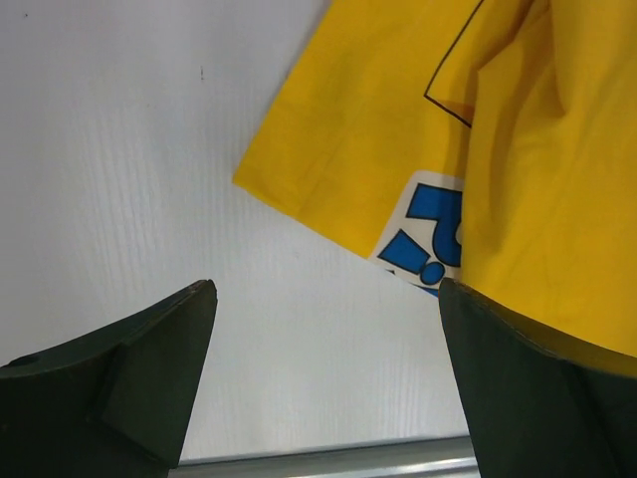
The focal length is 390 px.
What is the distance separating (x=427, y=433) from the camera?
1.032ft

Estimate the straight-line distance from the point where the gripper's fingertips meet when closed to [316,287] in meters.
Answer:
0.107

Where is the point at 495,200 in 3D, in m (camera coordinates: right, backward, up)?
(0.097, -0.219, 0.022)

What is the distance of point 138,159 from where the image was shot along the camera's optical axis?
0.709 ft

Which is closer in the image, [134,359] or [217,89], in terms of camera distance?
[134,359]

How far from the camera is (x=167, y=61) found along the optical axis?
20.1 cm

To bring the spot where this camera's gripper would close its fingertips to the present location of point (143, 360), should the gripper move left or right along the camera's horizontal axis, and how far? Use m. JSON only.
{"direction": "left", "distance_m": 0.044}

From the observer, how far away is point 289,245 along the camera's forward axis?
0.799 feet

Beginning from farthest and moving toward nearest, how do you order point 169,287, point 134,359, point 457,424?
1. point 457,424
2. point 169,287
3. point 134,359

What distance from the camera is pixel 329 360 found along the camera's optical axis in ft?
0.909

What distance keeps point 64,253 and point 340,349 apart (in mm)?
186

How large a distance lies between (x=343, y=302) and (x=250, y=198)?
9.3 cm

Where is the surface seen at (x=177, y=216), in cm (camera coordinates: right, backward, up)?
(-8.6, -22.9, 1.4)

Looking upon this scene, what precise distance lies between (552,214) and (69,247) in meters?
0.302

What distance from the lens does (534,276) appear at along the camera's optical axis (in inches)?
10.40

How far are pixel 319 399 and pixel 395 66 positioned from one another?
0.760ft

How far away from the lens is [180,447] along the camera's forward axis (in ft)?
0.384

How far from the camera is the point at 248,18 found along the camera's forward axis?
19.8 centimetres

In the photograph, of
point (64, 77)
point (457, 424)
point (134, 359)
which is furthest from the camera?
point (457, 424)

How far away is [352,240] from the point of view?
24.7 cm

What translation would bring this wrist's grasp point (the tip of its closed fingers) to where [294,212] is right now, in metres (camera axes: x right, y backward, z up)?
(-0.019, -0.087, 0.036)

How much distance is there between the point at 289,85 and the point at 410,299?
0.517 feet

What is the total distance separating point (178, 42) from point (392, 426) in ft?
0.990

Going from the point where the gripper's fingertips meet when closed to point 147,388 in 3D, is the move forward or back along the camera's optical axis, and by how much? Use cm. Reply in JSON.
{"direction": "back", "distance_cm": 5.4}

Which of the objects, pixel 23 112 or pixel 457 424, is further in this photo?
pixel 457 424

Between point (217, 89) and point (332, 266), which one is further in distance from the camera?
point (332, 266)

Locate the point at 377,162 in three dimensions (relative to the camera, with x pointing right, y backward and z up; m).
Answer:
(0.032, -0.231, 0.046)
